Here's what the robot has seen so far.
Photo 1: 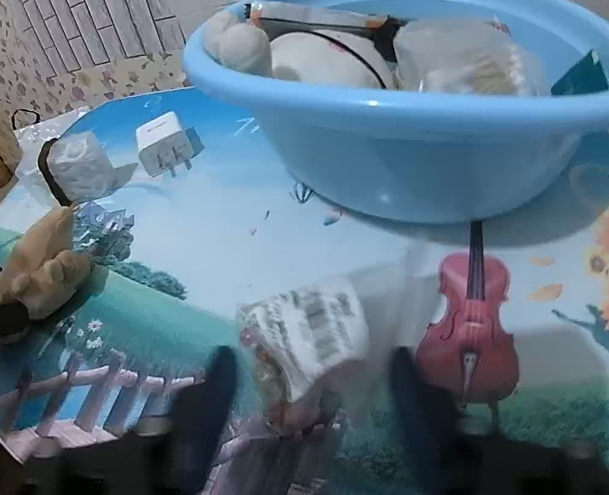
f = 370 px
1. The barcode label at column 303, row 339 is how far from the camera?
About 11.6 centimeters.
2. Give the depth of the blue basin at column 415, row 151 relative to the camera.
About 12.7 centimeters.
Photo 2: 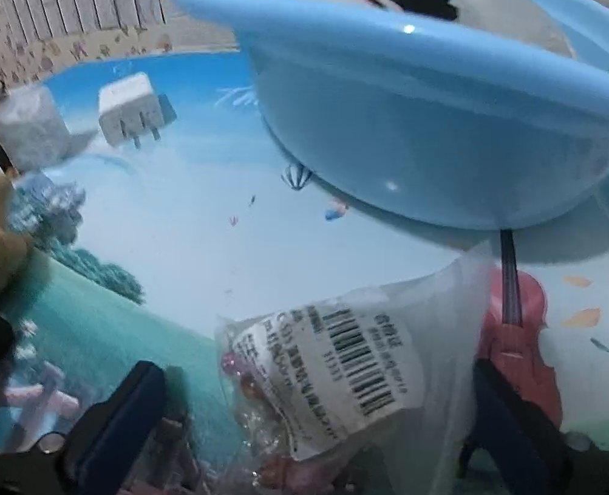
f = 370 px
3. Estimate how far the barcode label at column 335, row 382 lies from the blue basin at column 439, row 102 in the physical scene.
About 7.1 centimeters.
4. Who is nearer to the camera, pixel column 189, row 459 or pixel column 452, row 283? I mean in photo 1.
Pixel column 189, row 459.
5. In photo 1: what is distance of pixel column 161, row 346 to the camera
About 17.1 centimeters.
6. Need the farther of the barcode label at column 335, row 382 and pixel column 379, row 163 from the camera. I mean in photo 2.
Pixel column 379, row 163.
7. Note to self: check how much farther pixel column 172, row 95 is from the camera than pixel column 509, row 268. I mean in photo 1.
About 20.0 centimeters.
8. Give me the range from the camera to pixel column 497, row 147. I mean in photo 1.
About 11.5 centimeters.
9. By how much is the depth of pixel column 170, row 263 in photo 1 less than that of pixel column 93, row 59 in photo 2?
61.6 centimeters.
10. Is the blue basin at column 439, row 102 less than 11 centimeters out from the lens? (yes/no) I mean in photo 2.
Yes.
